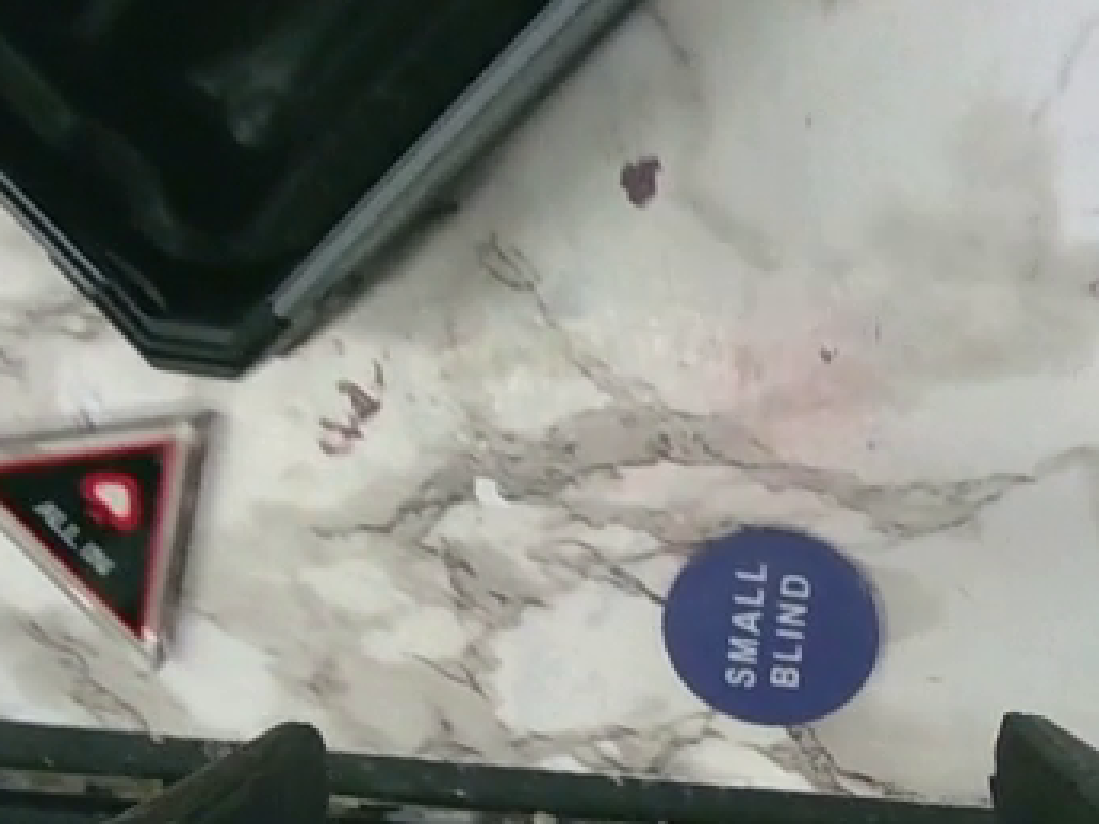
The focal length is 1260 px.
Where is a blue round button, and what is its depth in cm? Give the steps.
Position in the image: (774, 630)
Edges: (666, 625), (880, 625)
Size in pixels = 880 - 666 = 214 px
True size ≈ 4.8 cm
Depth = focal length · true size / size in pixels = 1260 · 4.8 / 214 = 28.3 cm
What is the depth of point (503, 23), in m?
0.20
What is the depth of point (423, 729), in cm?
31.0
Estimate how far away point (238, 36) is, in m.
0.23
